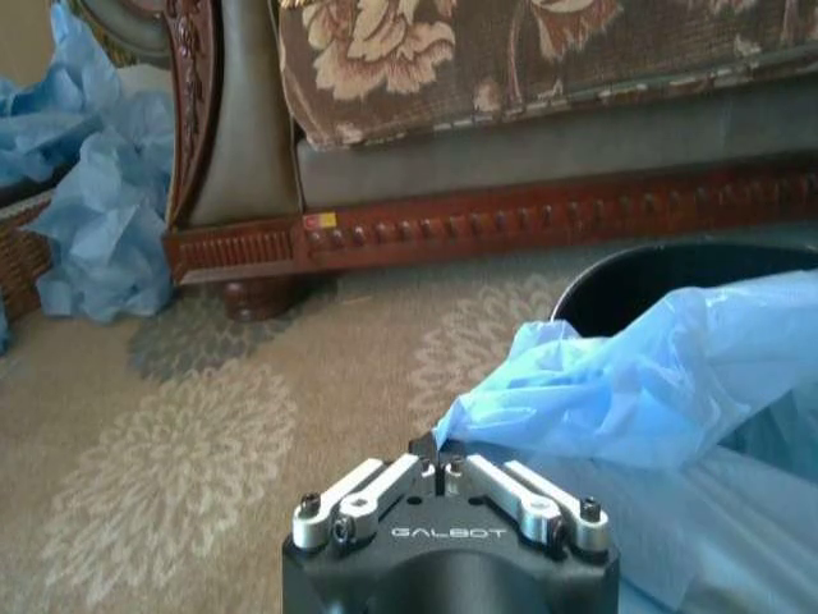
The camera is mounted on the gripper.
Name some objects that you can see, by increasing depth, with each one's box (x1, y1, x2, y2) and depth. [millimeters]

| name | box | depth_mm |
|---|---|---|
| black trash bin | [552, 242, 818, 336] | 276 |
| brown floral cushion | [280, 0, 818, 148] | 546 |
| brown wooden sofa | [161, 0, 818, 319] | 596 |
| brown wicker basket | [0, 191, 52, 321] | 944 |

